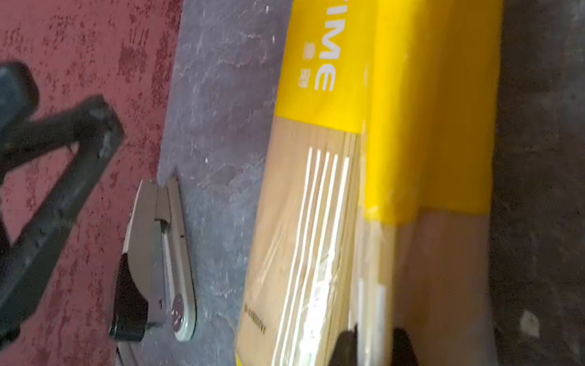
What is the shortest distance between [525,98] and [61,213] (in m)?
0.162

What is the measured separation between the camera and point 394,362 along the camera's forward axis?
0.280 ft

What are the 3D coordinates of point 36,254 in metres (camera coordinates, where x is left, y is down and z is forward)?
(0.082, 0.020, 0.154)

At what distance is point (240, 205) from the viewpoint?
0.314 m

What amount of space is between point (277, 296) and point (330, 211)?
0.055 m

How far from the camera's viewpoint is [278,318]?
206mm

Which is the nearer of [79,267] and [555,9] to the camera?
[555,9]

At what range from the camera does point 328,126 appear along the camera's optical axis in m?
0.182

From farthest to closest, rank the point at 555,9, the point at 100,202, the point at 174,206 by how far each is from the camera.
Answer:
the point at 100,202, the point at 174,206, the point at 555,9

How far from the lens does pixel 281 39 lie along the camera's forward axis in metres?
0.277

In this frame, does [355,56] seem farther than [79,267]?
No

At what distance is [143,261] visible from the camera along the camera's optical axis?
1.271ft

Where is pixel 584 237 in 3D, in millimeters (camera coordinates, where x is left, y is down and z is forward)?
(-87, 16, 107)

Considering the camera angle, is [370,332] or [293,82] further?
[293,82]

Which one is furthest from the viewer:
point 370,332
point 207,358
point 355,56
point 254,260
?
point 207,358

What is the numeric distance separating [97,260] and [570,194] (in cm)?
57.2

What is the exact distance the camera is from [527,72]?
122 millimetres

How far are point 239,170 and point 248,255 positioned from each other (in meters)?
0.060

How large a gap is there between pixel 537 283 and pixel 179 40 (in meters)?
0.465

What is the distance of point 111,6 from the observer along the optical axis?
519mm

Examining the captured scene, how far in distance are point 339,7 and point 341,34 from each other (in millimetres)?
13

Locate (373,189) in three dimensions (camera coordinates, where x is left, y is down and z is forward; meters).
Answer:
(-0.019, 0.001, 0.092)

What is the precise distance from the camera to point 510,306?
0.128m
